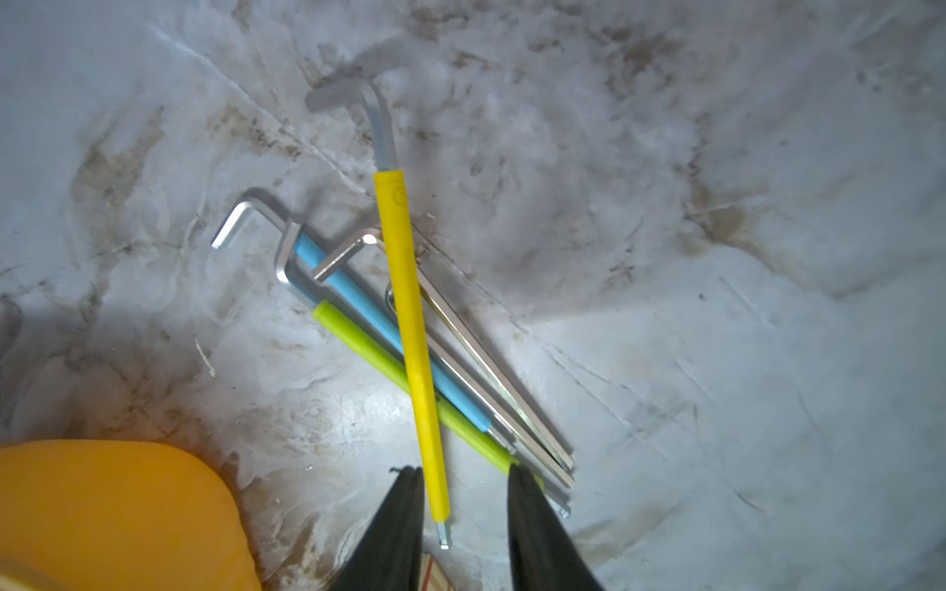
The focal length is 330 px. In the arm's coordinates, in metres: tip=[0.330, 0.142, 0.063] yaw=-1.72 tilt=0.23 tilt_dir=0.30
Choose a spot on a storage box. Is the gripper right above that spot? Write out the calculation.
Storage box: pixel (117, 508)
Where the gripper would land: (479, 391)
Error right in the image ~ -0.133 m
Error up in the image ~ -0.031 m
Image right, in the arm's axes = (cos(yaw), sin(yaw)) = (cos(-1.72), sin(-1.72)) = (-0.149, -0.989)
Image up, in the arm's axes = (-sin(yaw), cos(yaw)) = (0.989, -0.149)
Move = error right * image right + error up * image up = -0.133 * (-0.149, -0.989) + (-0.031) * (0.989, -0.149) = (-0.011, 0.136) m
Goal = tip + move = (0.330, 0.142) + (-0.011, 0.136) = (0.319, 0.278) m
Length of the move = sqrt((-0.011)**2 + 0.136**2) = 0.136 m
Lined up (within 0.02 m)? 0.136 >= 0.02, so no
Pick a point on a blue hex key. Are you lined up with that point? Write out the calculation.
Blue hex key: pixel (358, 297)
Where the gripper would land: (479, 391)
Error right in the image ~ -0.047 m
Error up in the image ~ 0.039 m
Image right, in the arm's axes = (cos(yaw), sin(yaw)) = (cos(-1.72), sin(-1.72)) = (-0.149, -0.989)
Image up, in the arm's axes = (-sin(yaw), cos(yaw)) = (0.989, -0.149)
Move = error right * image right + error up * image up = -0.047 * (-0.149, -0.989) + 0.039 * (0.989, -0.149) = (0.046, 0.041) m
Goal = tip + move = (0.330, 0.142) + (0.046, 0.041) = (0.376, 0.183) m
Length of the move = sqrt(0.046**2 + 0.041**2) = 0.062 m
Lined up (within 0.02 m)? 0.062 >= 0.02, so no
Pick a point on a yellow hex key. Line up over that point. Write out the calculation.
Yellow hex key: pixel (414, 331)
Where the gripper would land: (479, 391)
Error right in the image ~ -0.022 m
Error up in the image ~ 0.031 m
Image right, in the arm's axes = (cos(yaw), sin(yaw)) = (cos(-1.72), sin(-1.72)) = (-0.149, -0.989)
Image up, in the arm's axes = (-sin(yaw), cos(yaw)) = (0.989, -0.149)
Move = error right * image right + error up * image up = -0.022 * (-0.149, -0.989) + 0.031 * (0.989, -0.149) = (0.034, 0.017) m
Goal = tip + move = (0.330, 0.142) + (0.034, 0.017) = (0.364, 0.159) m
Length of the move = sqrt(0.034**2 + 0.017**2) = 0.038 m
Lined up before moving (within 0.02 m)? 0.038 >= 0.02, so no
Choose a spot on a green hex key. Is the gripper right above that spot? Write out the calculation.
Green hex key: pixel (367, 350)
Where the gripper would land: (479, 391)
Error right in the image ~ -0.044 m
Error up in the image ~ 0.019 m
Image right, in the arm's axes = (cos(yaw), sin(yaw)) = (cos(-1.72), sin(-1.72)) = (-0.149, -0.989)
Image up, in the arm's axes = (-sin(yaw), cos(yaw)) = (0.989, -0.149)
Move = error right * image right + error up * image up = -0.044 * (-0.149, -0.989) + 0.019 * (0.989, -0.149) = (0.025, 0.041) m
Goal = tip + move = (0.330, 0.142) + (0.025, 0.041) = (0.355, 0.183) m
Length of the move = sqrt(0.025**2 + 0.041**2) = 0.048 m
Lined up (within 0.02 m)? 0.048 >= 0.02, so no
